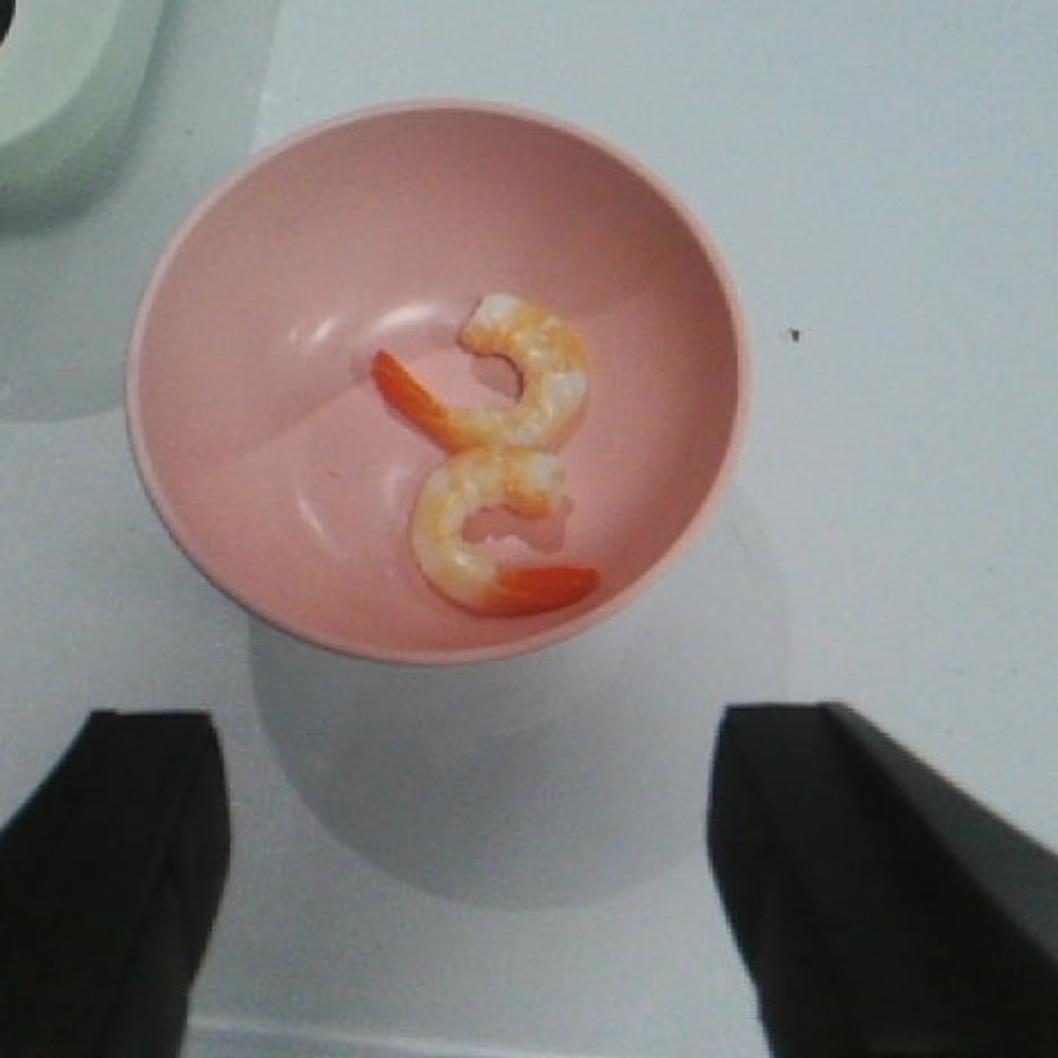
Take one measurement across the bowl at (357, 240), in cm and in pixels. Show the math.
Actual size ≈ 13.2 cm
Opposite edges: (127, 382), (745, 382)
Apparent size = 745 − 127 = 618 px
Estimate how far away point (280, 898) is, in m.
0.262
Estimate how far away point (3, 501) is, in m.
0.298
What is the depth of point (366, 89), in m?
0.340
